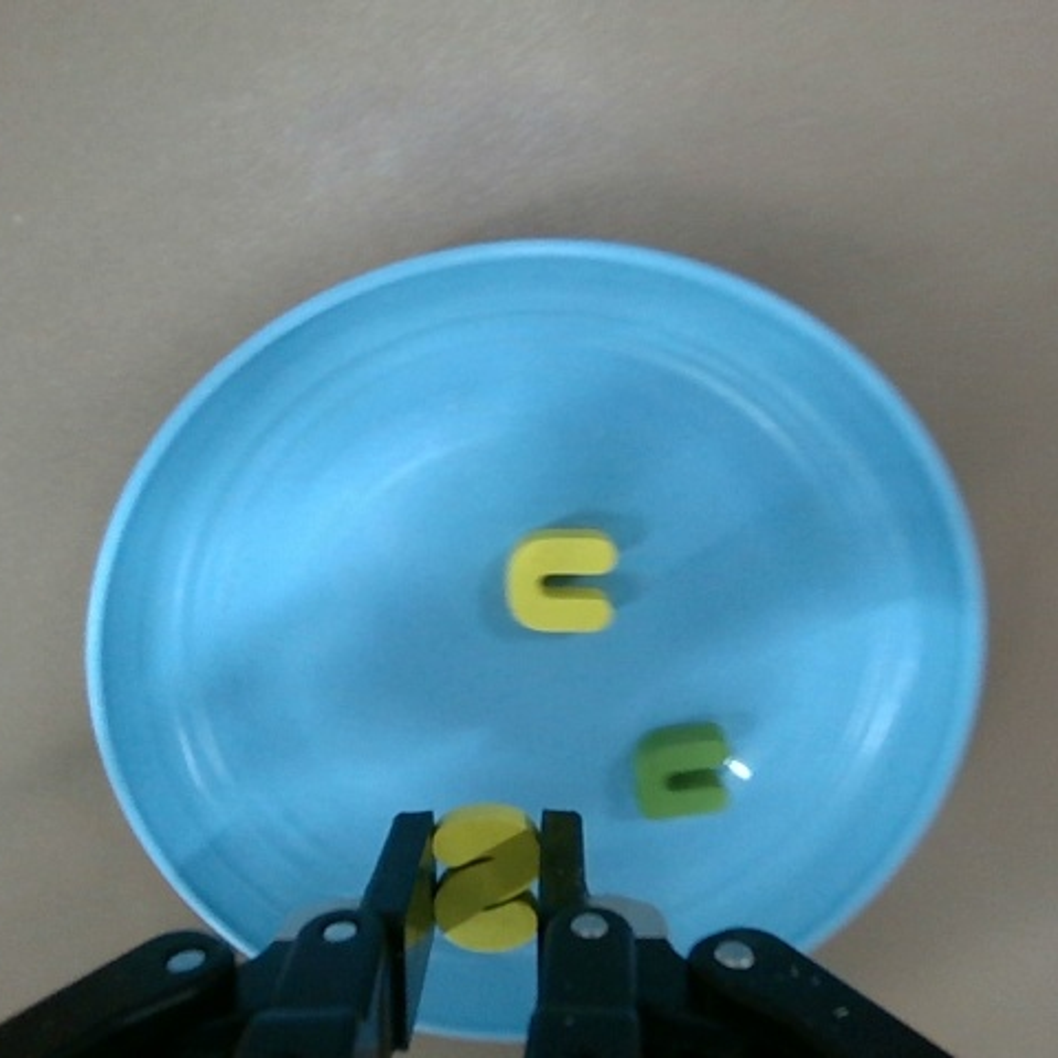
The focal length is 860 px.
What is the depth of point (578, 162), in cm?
17.5
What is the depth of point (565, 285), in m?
0.167
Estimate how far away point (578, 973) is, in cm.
10.5
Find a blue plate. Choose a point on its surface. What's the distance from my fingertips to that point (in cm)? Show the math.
Where the fingertips would meet: at (484, 861), depth ≈ 16.4 cm
Blue plate: at (333, 574), depth ≈ 19.4 cm
Ahead = object depth - fingertip depth = 19.4 - 16.4 = 3.0 cm
Right of the fingertips ≈ -3.6 cm
Down from the fingertips ≈ -5.4 cm
Total distance = √(ahead² + right² + down²) = √(3.0² + (-3.6)² + (-5.4)²) = 7.1 cm
